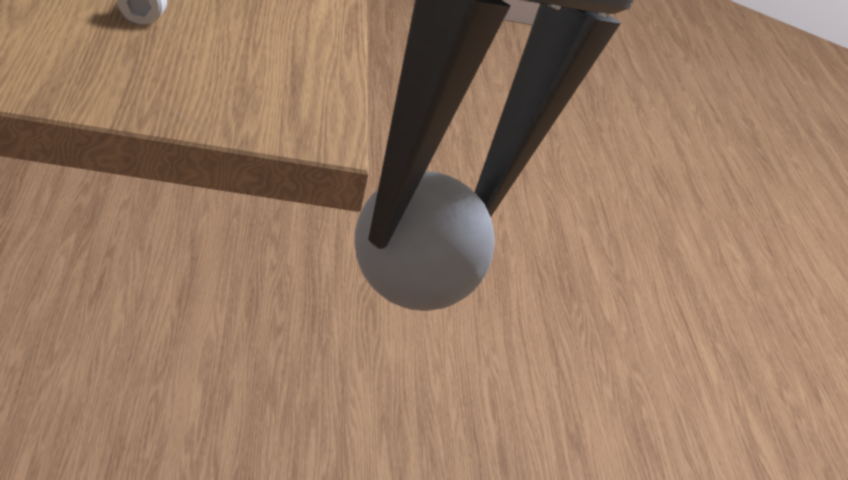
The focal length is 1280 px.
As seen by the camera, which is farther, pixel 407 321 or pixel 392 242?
pixel 407 321

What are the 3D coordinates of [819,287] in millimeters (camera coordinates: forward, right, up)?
(2301, 710, -85)

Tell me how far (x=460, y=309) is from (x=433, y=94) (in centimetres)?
155.8

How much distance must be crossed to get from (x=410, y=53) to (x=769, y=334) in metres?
1.783

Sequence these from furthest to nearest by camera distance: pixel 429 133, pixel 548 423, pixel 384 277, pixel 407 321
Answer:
pixel 407 321 → pixel 548 423 → pixel 384 277 → pixel 429 133

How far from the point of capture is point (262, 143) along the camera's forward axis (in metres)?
0.777

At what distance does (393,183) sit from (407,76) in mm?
42

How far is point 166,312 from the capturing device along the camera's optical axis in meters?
1.844

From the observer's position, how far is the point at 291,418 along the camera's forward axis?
67.03 inches

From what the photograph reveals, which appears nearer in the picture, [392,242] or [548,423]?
[392,242]

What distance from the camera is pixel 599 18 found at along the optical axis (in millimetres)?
508

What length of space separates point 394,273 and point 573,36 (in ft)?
0.384

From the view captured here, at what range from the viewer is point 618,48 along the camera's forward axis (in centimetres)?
310.9

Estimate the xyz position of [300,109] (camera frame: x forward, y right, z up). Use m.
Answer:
(0.827, -0.080, 0.084)

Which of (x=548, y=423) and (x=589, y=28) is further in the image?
(x=548, y=423)

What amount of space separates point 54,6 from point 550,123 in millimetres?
482

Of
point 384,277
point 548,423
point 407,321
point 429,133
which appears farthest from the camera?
point 407,321

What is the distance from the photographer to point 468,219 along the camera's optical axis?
500 mm

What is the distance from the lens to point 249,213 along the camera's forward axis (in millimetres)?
2119

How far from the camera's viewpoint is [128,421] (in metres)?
1.633

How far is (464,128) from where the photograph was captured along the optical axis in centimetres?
255.8

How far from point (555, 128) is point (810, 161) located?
57.9 centimetres

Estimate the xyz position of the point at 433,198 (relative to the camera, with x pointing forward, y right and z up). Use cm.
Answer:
(49.8, 0.4, 1.6)
